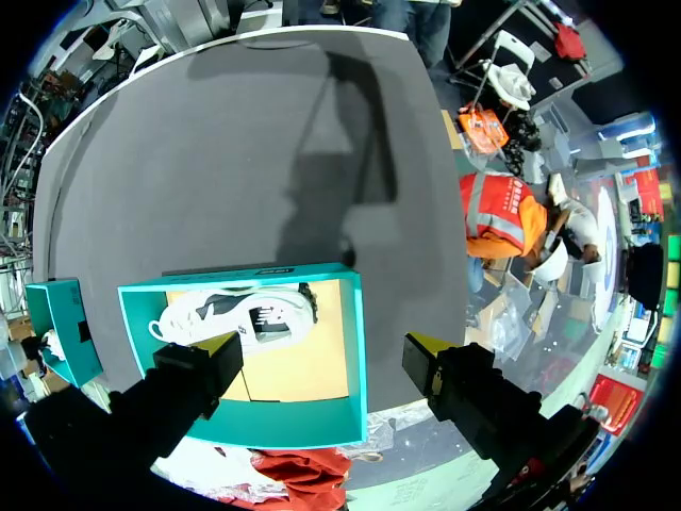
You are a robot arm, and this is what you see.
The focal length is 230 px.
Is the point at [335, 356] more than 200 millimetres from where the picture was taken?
Yes.
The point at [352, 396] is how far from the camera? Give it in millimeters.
349 millimetres.
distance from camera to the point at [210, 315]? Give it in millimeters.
293 millimetres.
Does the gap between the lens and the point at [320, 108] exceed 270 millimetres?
Yes.
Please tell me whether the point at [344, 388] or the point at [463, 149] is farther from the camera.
The point at [463, 149].
